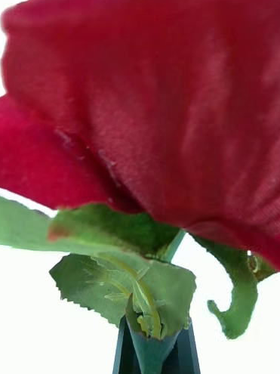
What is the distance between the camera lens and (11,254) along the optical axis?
0.27 metres

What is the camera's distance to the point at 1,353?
0.879ft

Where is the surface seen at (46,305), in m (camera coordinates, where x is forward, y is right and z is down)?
(0.277, -0.085, 0.108)

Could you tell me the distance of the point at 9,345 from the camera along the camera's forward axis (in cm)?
26.9

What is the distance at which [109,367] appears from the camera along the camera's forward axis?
0.29 m

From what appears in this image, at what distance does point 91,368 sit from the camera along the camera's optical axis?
284 millimetres

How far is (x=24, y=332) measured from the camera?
0.27 m

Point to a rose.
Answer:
[191,82]

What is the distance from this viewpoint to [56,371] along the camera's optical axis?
0.28m

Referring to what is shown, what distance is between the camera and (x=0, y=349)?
10.54 inches
